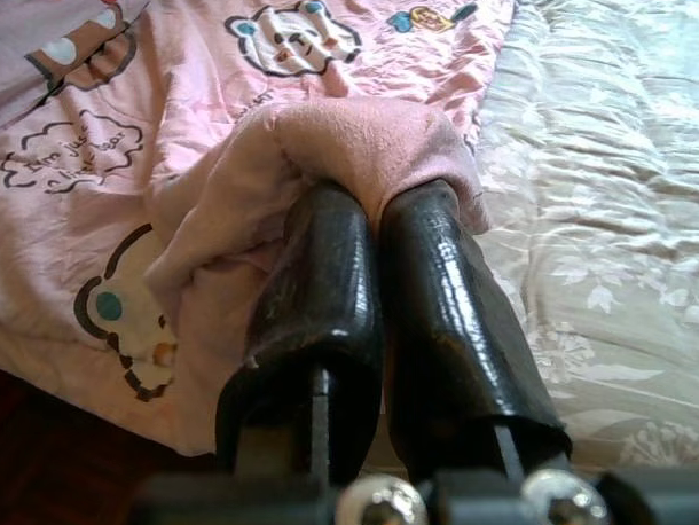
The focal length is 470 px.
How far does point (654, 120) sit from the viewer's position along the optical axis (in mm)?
608

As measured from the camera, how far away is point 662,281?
44.4 cm

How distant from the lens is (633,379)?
0.381 metres

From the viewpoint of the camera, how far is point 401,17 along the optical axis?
703 millimetres

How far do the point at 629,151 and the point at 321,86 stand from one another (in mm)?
406

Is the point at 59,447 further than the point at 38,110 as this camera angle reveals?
Yes

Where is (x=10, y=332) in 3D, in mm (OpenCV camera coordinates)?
(-313, 65, 417)

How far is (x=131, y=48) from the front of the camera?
594 millimetres

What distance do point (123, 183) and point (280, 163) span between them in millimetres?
402

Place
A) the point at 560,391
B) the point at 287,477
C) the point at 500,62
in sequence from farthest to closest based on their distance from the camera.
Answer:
1. the point at 500,62
2. the point at 560,391
3. the point at 287,477

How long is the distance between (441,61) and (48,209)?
541 millimetres

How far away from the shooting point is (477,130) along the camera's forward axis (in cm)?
56.8

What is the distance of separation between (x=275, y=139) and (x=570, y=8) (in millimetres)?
922

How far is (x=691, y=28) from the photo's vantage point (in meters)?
0.765

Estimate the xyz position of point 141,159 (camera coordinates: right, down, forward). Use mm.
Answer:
(-214, -105, 461)

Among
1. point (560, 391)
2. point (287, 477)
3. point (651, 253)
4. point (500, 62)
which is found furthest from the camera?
point (500, 62)

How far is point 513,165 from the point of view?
1.758 feet

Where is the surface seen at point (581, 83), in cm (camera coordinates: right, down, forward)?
(34.0, -26.4, 65.6)

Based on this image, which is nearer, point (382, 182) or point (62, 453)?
point (382, 182)

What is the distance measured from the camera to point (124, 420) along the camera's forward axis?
38.5 centimetres

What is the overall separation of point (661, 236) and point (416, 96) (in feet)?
1.097

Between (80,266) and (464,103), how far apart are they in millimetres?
488

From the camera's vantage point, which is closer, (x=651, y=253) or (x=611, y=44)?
(x=651, y=253)
